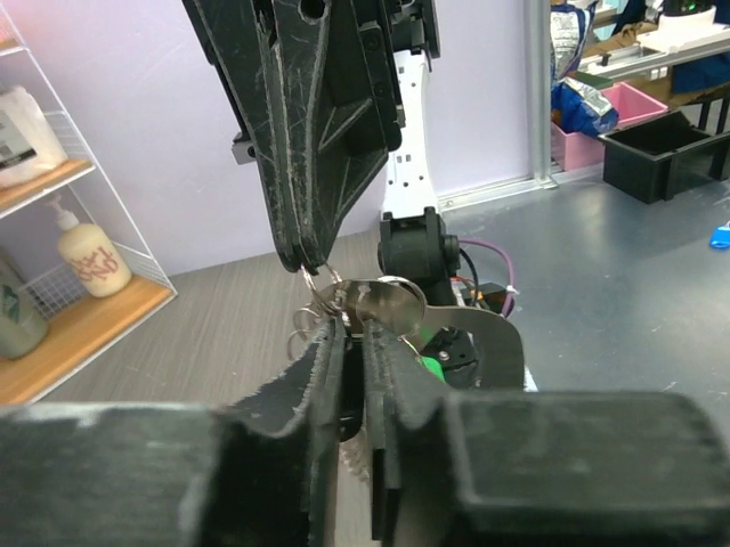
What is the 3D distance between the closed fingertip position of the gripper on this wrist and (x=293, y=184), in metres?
0.05

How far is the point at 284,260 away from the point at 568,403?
0.11 metres

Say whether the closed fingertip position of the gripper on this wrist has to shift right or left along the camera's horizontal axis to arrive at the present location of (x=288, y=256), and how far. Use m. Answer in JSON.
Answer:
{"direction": "left", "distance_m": 0.020}

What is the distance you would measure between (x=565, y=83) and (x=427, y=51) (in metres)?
0.35

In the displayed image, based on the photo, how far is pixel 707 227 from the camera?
1.931 ft

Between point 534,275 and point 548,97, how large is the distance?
320mm

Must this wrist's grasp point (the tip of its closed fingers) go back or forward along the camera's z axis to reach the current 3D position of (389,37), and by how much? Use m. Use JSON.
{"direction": "forward", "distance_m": 0.029}

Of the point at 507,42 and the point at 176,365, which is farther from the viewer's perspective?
the point at 507,42

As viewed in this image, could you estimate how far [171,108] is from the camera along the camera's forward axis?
0.71m

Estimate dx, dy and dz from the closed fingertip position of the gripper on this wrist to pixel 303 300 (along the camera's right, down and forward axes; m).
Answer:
(-0.091, 0.019, 0.529)

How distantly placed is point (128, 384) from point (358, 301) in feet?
1.95

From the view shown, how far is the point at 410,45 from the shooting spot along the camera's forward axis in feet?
1.64

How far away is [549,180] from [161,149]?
66.4cm

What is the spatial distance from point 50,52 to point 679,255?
0.92m

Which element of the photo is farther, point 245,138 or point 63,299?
point 63,299

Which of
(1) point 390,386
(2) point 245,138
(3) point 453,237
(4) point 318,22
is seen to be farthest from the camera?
(3) point 453,237

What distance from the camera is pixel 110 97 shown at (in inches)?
27.22

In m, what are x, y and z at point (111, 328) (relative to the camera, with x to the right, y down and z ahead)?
(-0.411, 0.085, 0.716)

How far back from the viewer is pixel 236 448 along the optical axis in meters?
0.04

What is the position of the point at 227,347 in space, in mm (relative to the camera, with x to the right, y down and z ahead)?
(-196, 101, 633)

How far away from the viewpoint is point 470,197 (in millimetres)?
788

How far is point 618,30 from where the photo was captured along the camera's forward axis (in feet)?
5.04

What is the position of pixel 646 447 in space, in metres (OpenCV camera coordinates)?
(0.021, 0.013, 0.033)

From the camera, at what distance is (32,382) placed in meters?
0.65

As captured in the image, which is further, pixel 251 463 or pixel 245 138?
pixel 245 138

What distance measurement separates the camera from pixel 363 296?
5.46 inches

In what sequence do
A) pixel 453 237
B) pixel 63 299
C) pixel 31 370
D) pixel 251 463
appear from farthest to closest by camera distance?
pixel 63 299
pixel 31 370
pixel 453 237
pixel 251 463
